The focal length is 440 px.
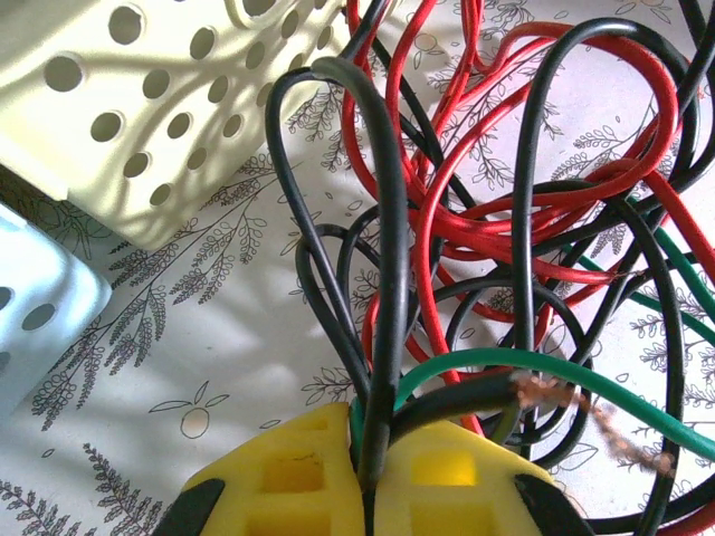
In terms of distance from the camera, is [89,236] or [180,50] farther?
[89,236]

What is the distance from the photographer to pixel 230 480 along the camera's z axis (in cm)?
6.4

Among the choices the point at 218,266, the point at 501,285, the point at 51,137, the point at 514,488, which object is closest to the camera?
the point at 514,488

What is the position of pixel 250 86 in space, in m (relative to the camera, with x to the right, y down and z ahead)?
(-0.032, -0.052, 0.124)

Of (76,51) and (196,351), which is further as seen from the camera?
(196,351)

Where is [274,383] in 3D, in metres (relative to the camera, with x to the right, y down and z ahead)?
(-0.025, 0.034, 0.127)

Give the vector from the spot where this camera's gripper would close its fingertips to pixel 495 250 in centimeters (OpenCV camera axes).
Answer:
(3.0, -3.9, 1.0)

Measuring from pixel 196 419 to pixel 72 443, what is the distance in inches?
1.37

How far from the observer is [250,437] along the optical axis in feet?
0.401

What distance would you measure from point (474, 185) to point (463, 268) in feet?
0.103

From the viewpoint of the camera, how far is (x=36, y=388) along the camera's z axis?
0.126 meters

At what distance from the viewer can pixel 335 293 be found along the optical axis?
0.318ft

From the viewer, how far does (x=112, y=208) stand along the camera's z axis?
0.356 feet

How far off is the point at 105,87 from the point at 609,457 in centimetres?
15.3

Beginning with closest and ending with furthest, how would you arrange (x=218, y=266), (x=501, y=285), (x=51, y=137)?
(x=51, y=137) → (x=501, y=285) → (x=218, y=266)

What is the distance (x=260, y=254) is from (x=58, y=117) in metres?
0.069

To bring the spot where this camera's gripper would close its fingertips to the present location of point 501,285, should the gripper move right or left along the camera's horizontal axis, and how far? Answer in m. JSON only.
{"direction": "right", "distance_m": 0.035}

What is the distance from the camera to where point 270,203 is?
0.147 meters

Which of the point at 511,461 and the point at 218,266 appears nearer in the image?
the point at 511,461

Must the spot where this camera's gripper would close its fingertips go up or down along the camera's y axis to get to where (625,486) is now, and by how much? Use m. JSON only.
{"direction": "down", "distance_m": 0.026}

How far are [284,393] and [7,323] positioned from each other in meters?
0.069

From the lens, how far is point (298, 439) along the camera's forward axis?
76 mm

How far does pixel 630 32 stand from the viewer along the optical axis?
0.290ft

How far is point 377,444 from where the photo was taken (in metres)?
0.061

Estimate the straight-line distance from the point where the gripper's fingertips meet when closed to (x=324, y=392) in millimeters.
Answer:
35

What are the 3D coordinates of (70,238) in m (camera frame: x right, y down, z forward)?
(-0.096, -0.010, 0.142)

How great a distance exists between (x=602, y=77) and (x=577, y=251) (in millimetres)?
87
